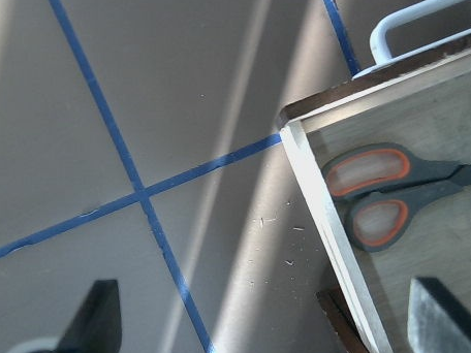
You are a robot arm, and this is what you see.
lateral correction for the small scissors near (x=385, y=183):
4 in to the right
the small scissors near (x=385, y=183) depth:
14 in
